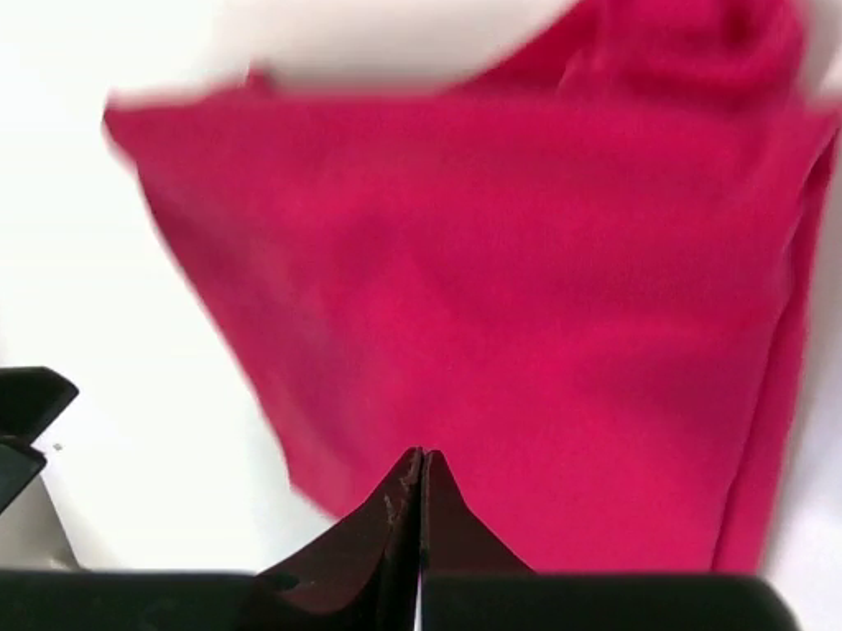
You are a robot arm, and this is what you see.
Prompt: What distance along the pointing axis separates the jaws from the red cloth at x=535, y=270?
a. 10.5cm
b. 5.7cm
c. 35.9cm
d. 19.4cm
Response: b

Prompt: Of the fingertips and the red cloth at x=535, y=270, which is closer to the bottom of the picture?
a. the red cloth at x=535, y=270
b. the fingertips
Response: b

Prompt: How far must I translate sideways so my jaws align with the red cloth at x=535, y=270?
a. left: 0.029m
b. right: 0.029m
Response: b

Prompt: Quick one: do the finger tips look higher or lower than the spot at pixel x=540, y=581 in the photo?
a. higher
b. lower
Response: a

